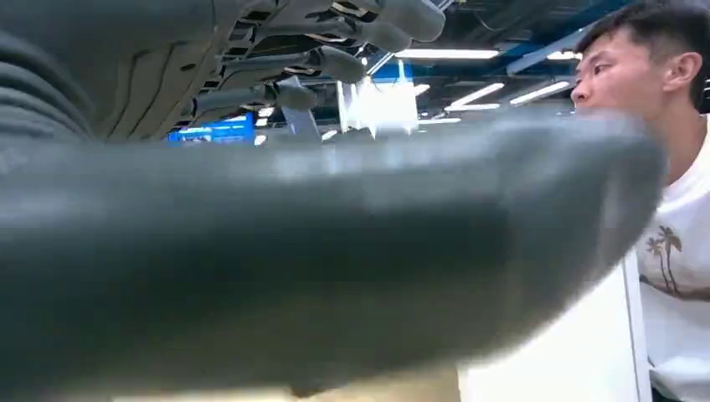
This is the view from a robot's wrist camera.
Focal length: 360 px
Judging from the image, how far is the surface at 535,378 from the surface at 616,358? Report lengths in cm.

9.5 cm

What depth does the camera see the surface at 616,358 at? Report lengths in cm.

34.0 cm

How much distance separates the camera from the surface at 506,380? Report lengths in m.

0.304 m

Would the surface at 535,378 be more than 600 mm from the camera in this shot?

No

